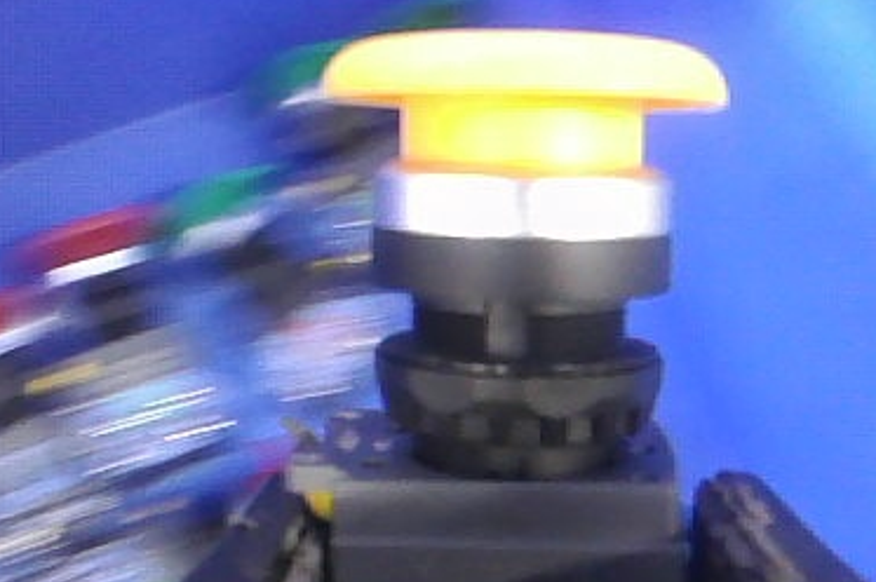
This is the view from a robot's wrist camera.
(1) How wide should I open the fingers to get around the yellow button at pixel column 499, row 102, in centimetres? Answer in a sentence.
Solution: The yellow button at pixel column 499, row 102 has a width of 1.3 centimetres.
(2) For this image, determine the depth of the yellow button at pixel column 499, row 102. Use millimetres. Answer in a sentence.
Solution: From where the picture was taken, the yellow button at pixel column 499, row 102 is about 107 millimetres away.
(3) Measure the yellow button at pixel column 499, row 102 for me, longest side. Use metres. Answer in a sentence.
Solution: The object referred to as the yellow button at pixel column 499, row 102 is roughly 0.035 metres long.
